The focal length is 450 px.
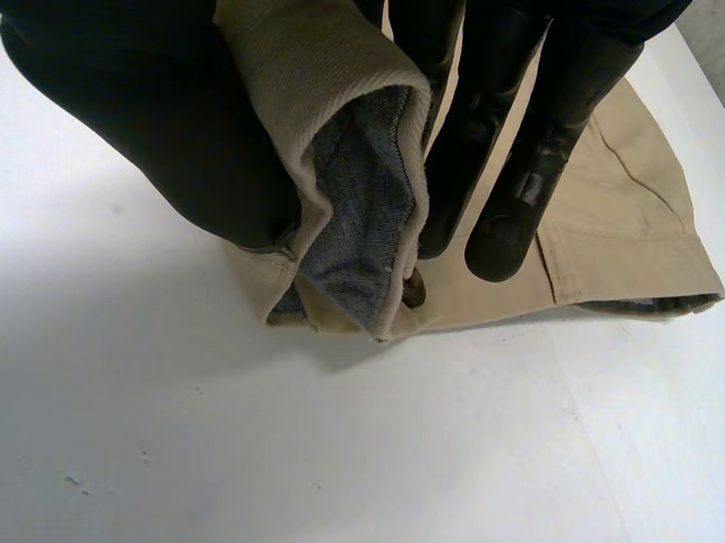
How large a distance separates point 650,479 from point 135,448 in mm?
239

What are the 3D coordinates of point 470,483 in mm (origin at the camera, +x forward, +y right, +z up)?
(173, 44, -84)

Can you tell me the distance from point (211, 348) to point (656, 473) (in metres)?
0.231

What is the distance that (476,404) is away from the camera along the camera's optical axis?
7.38 inches

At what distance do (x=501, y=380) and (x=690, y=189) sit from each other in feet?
1.081

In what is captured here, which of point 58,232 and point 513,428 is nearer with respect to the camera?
point 58,232

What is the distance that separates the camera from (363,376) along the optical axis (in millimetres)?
168

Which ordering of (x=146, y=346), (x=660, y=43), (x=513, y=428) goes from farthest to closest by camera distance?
(x=660, y=43) → (x=513, y=428) → (x=146, y=346)

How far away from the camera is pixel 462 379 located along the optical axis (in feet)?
0.619

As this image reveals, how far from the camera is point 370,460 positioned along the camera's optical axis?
158 millimetres

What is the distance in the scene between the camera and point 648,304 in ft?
0.917

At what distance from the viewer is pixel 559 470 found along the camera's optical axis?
0.196 meters

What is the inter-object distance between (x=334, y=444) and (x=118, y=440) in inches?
2.66

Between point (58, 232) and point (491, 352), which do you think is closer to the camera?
point (58, 232)

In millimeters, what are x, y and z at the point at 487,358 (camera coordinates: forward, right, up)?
(200, 58, -41)

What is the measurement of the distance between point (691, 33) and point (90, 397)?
795 millimetres

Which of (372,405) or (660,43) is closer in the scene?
(372,405)

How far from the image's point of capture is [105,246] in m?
0.145

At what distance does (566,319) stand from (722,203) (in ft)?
1.048

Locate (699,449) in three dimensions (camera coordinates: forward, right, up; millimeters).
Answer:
(253, 195, -104)

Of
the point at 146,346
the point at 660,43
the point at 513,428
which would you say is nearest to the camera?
the point at 146,346

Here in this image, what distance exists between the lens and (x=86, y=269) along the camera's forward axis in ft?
0.459

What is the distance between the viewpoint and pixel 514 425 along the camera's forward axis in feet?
0.633
